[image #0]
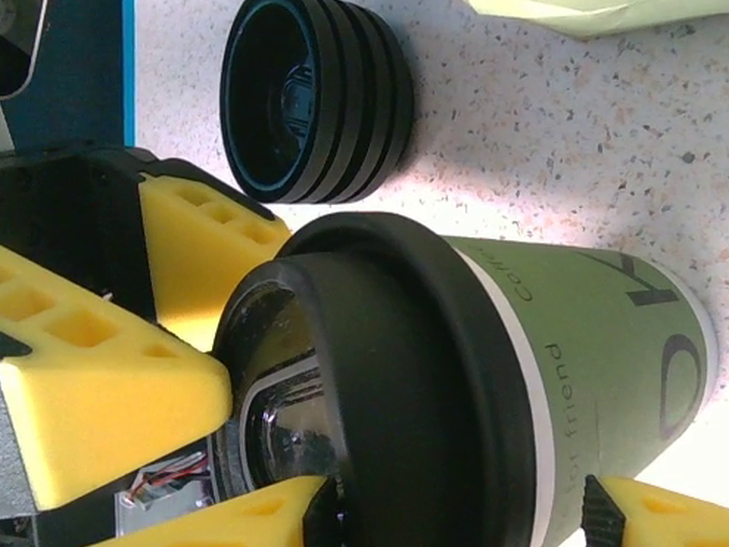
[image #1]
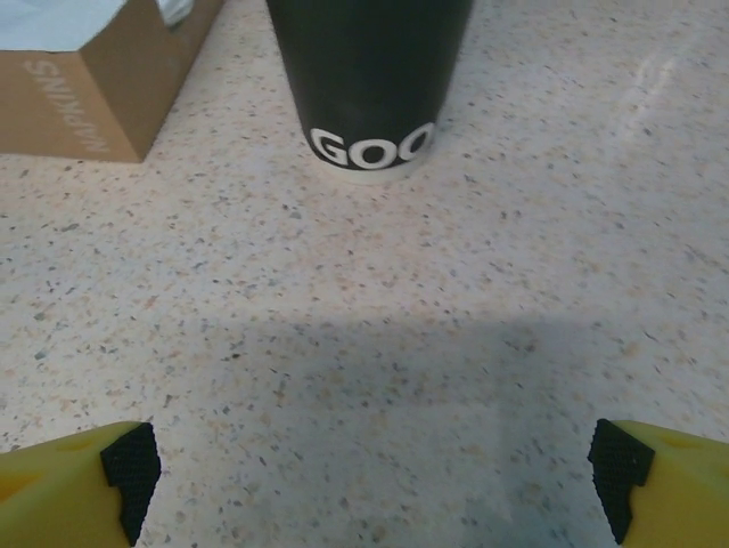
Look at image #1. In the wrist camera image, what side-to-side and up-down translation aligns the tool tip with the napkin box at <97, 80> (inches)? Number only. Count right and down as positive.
(-4.4, -2.6)
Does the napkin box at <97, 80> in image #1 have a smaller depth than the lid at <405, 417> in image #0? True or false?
False
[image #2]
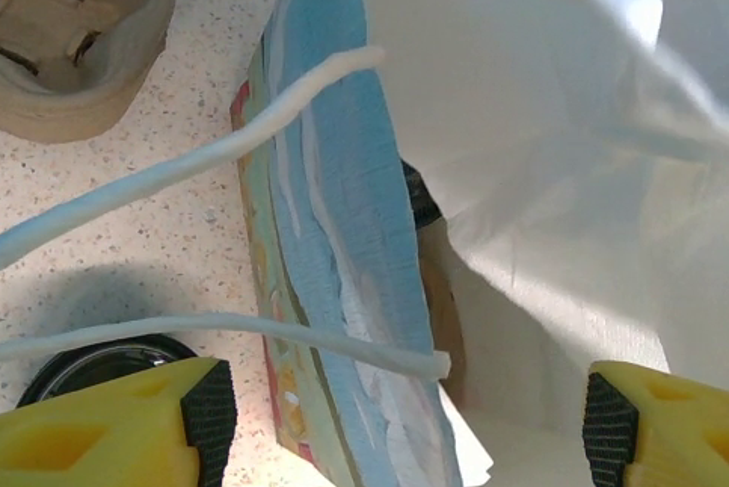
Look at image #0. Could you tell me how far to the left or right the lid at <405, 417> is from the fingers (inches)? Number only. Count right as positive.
-0.3
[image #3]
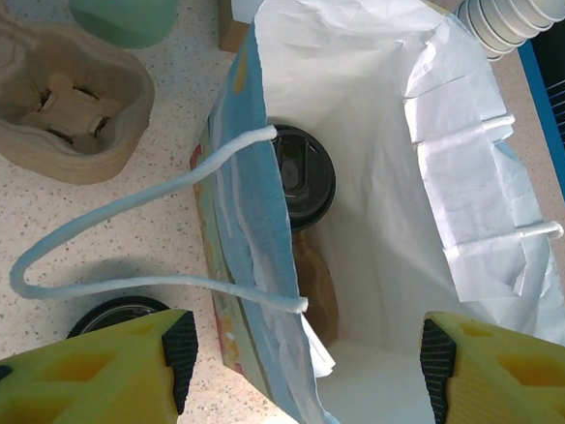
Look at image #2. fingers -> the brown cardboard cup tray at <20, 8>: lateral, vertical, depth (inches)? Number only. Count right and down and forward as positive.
(-7.6, -0.6, +8.8)
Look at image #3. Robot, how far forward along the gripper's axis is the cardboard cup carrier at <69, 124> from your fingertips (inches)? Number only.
8.9
